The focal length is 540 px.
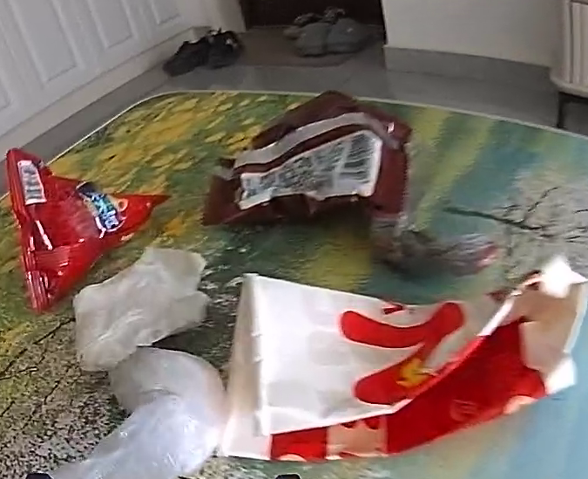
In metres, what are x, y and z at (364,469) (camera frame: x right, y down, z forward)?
(0.025, 0.071, 0.160)

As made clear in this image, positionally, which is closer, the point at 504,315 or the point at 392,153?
the point at 504,315

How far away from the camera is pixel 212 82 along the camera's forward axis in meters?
1.99

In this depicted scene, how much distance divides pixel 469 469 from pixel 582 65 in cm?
138.4

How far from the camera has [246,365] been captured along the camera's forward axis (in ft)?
0.55

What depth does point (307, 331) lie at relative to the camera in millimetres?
177

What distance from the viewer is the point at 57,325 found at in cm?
23.9

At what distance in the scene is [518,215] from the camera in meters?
0.26

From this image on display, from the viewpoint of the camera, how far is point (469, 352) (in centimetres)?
15.9

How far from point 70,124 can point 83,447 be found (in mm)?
1979

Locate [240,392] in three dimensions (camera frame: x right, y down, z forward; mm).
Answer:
(-17, 49, 169)

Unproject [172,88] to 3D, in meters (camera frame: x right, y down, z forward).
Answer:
(-0.446, -0.606, 2.039)

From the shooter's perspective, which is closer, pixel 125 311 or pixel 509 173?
pixel 125 311

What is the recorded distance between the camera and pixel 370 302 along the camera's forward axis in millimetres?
195

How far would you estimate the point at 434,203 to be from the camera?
0.906 ft

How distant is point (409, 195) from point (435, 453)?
155mm

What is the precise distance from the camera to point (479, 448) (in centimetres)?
16.1

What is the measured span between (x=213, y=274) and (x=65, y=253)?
0.247 feet

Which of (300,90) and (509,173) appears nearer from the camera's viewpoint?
(509,173)

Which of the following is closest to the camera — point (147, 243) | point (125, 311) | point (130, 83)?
point (125, 311)

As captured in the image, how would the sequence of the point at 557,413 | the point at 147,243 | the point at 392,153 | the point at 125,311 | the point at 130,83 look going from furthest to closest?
the point at 130,83
the point at 147,243
the point at 392,153
the point at 125,311
the point at 557,413

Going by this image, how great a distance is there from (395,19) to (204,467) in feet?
5.94

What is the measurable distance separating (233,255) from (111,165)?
0.562 feet
